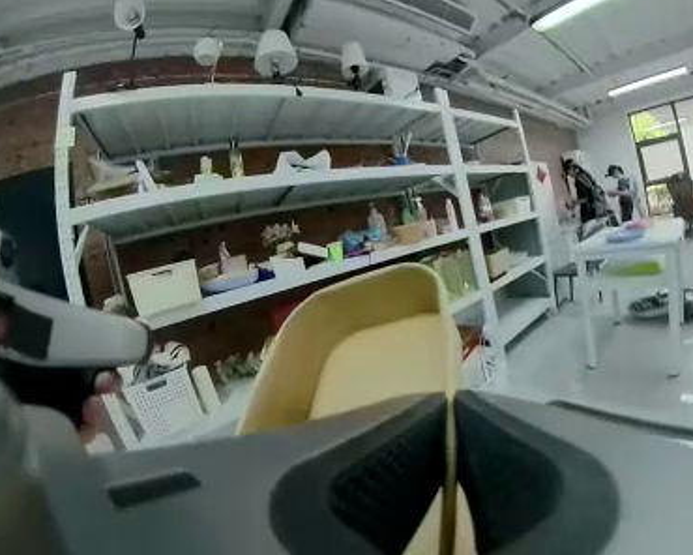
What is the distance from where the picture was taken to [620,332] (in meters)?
1.351

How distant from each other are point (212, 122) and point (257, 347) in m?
1.220

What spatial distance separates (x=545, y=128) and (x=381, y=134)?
134.77 inches

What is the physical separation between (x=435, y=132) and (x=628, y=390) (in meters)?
2.248

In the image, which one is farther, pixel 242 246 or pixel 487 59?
pixel 487 59

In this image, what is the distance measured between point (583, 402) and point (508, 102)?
3.351 m

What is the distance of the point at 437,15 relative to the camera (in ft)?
4.759

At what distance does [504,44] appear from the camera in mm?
1800

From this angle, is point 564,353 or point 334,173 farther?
point 564,353

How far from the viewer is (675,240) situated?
0.690 meters

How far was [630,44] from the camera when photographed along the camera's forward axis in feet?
4.846

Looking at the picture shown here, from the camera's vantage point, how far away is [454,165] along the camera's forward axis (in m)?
1.576

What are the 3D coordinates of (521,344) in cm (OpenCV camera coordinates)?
(130.2, 54.9, 185.3)

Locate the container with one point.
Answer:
(349, 359)

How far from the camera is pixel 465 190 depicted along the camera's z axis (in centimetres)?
160.0

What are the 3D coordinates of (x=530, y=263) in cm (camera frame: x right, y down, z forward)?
(145.3, -9.6, 191.4)

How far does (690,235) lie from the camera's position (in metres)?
2.176

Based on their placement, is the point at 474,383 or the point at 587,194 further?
the point at 587,194
